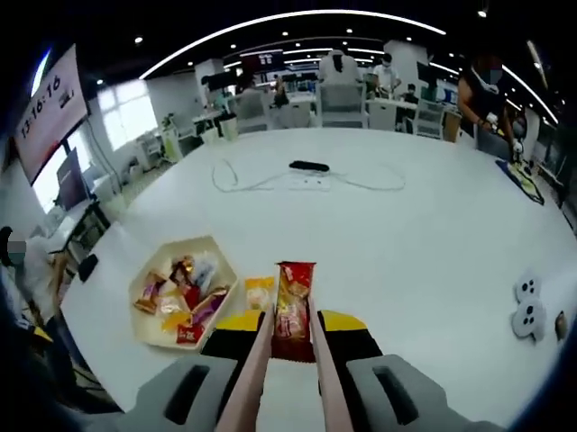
Operator: Can you estimate how far the point at 136,222 is from the point at 326,87, in cm? Digits only.
Robot: 165
Operator: Can you tell how far the point at 141,127 is from the camera, in cm? Digits only.
Robot: 332
Operator: From this vantage point, how far off is the point at 284,249, in cm? Digits only.
Robot: 31
